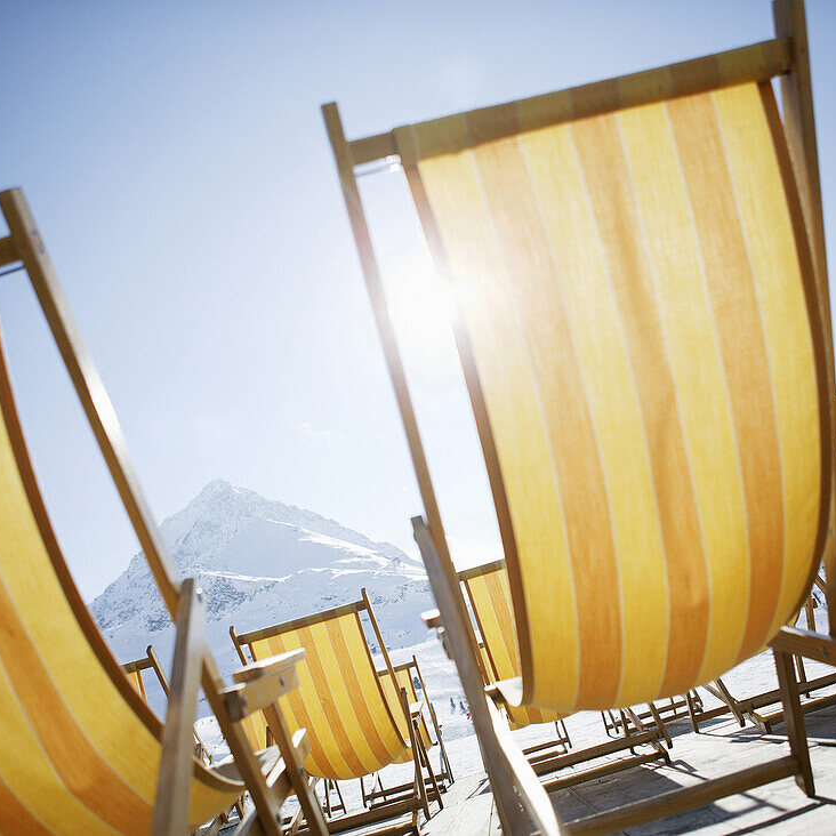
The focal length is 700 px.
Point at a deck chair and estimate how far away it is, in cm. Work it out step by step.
Position in the image: (345, 706)
Opposite edges: (297, 620), (415, 832)
Size in the image = sqrt((415 - 297)^2 + (832 - 620)^2) = 243 px
Physical size: about 82.9 cm
Distance from the camera = focal length * physical size / size in the image = 700 * 82.9 / 243 = 238.8 cm
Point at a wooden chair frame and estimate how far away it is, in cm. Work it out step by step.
Position in the image: (409, 712)
Opposite edges: (306, 616), (417, 833)
Size in the image = sqrt((417 - 306)^2 + (833 - 616)^2) = 244 px
Physical size: about 84.9 cm
Distance from the camera = focal length * physical size / size in the image = 700 * 84.9 / 244 = 243.6 cm
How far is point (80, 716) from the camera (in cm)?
102.1
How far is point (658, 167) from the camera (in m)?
0.926
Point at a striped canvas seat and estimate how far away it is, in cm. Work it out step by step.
Position in the image: (635, 378)
Opposite edges: (580, 91), (681, 690)
Size in the image = sqrt((681 - 580)^2 + (690 - 91)^2) = 607 px
Physical size: about 81.3 cm
Distance from the camera = focal length * physical size / size in the image = 700 * 81.3 / 607 = 93.8 cm
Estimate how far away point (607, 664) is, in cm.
102.1
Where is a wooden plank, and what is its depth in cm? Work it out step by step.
Position in the image: (616, 95)
Opposite edges: (348, 151), (786, 53)
Size in the image = sqrt((786 - 348)^2 + (151 - 53)^2) = 449 px
Physical size: about 57.5 cm
Distance from the camera = focal length * physical size / size in the image = 700 * 57.5 / 449 = 89.6 cm
